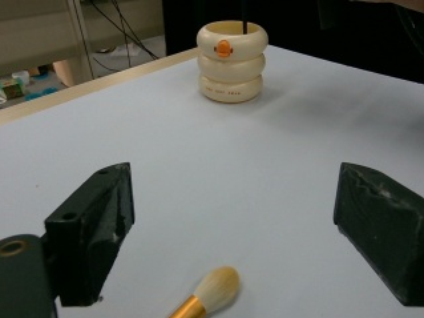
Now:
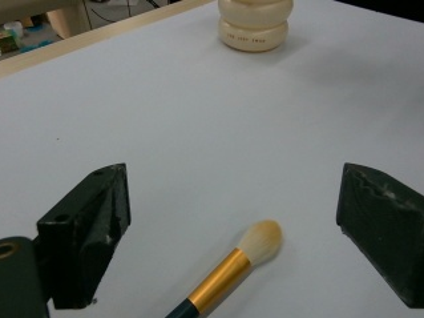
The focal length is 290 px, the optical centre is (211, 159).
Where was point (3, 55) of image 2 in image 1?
[8, 101]
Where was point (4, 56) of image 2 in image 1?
[9, 103]
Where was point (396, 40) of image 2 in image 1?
[364, 91]
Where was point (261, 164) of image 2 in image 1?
[227, 210]
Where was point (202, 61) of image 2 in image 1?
[182, 112]
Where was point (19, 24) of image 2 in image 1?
[26, 73]
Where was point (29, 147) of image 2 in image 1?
[9, 193]
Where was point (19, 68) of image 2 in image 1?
[12, 117]
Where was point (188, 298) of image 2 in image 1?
out of view
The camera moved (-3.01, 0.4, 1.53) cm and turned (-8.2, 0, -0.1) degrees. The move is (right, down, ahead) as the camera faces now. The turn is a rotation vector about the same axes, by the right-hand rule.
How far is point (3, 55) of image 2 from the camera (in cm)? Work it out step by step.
In image 1: (8, 101)
Lens distortion: small
With the camera's turn undone = (8, 101) rotated by (8.2, 0, 0.1) degrees = (0, 56)
Disparity in x = 0 - 3 = -3 px, too small to triangulate
Depth ~ 188.1 cm
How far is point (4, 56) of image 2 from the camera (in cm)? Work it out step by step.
In image 1: (9, 103)
Lens distortion: small
With the camera's turn undone = (9, 103) rotated by (8.2, 0, 0.1) degrees = (1, 58)
Disparity in x = 1 - 4 = -3 px, too small to triangulate
Depth ~ 186.5 cm
